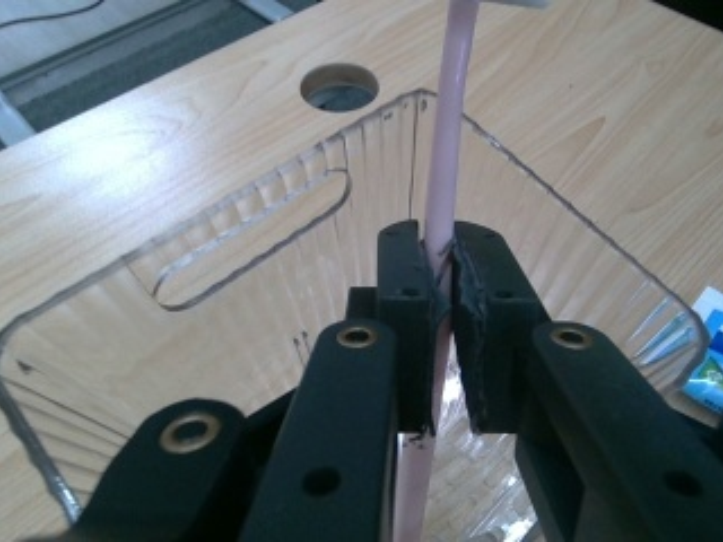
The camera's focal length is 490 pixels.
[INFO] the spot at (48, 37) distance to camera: 1.37 m
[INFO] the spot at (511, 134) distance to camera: 0.28 m
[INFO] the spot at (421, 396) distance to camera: 0.09 m
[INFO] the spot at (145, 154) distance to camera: 0.28 m
